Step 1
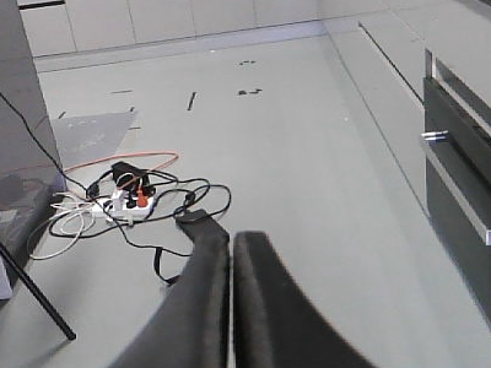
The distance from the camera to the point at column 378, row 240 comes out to 179cm.
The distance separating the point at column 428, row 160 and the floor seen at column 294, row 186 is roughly 61cm.
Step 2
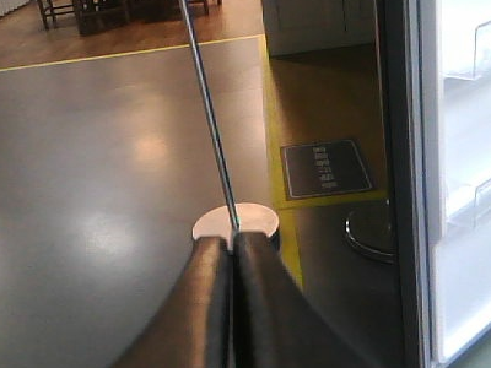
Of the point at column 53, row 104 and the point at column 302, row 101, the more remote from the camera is the point at column 53, row 104.
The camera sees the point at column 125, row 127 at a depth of 291cm.
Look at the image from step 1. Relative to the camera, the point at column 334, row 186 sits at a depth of 211cm.
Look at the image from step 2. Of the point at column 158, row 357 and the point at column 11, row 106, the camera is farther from the point at column 11, row 106.
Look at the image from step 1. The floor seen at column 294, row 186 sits 214cm from the camera.
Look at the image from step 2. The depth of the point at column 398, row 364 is 135cm.
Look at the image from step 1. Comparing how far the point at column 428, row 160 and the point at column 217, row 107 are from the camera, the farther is the point at column 217, row 107.
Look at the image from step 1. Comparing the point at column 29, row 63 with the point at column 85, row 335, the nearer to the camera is the point at column 85, row 335.
